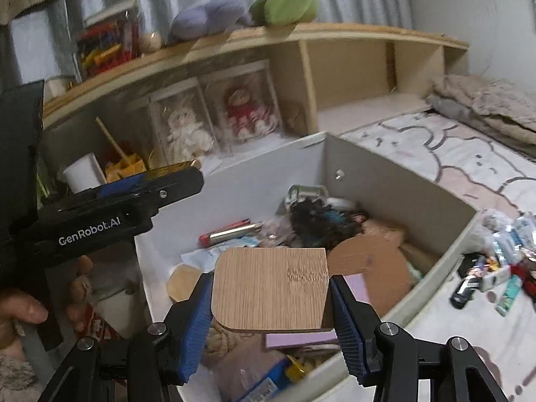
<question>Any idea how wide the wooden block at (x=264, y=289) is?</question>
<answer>It measures about 52 mm.</answer>
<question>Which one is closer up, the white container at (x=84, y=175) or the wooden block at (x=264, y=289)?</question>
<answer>It looks like the wooden block is nearer.</answer>
